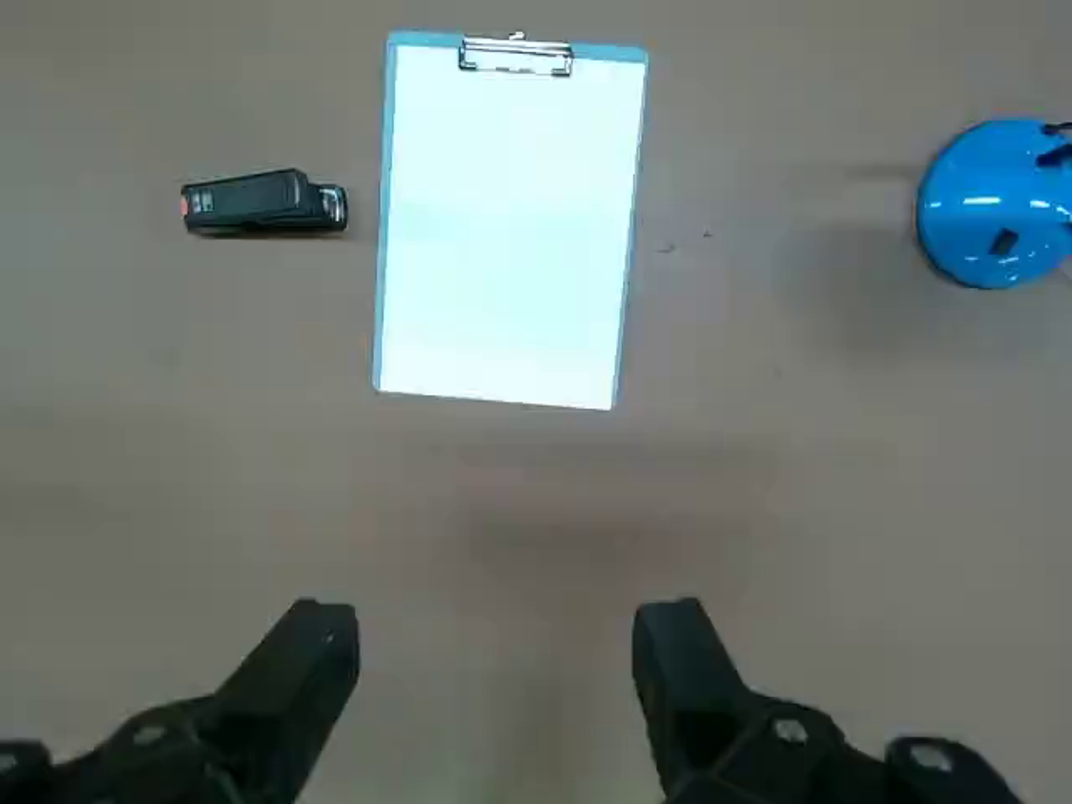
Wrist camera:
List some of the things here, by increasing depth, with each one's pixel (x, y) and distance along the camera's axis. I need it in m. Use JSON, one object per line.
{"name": "blue round object", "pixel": [989, 216], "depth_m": 0.524}
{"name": "blue clipboard", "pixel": [510, 166], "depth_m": 0.557}

